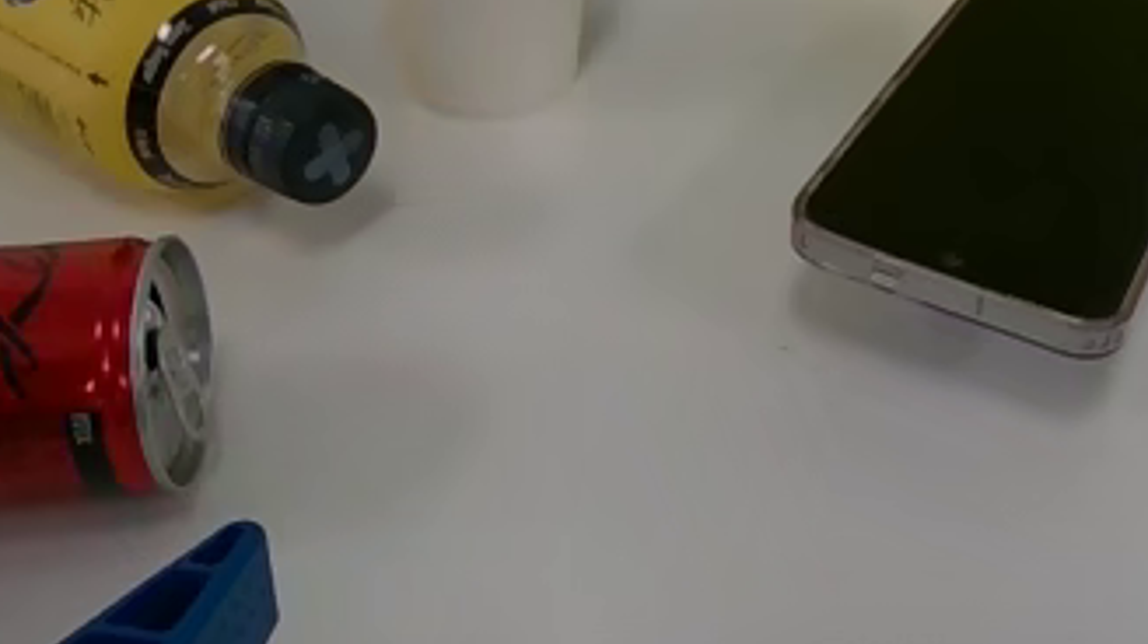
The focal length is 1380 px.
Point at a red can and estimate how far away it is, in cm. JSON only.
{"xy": [50, 365], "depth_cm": 25.7}
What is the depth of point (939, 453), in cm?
30.7
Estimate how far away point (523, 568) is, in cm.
27.6
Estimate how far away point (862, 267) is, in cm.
30.6
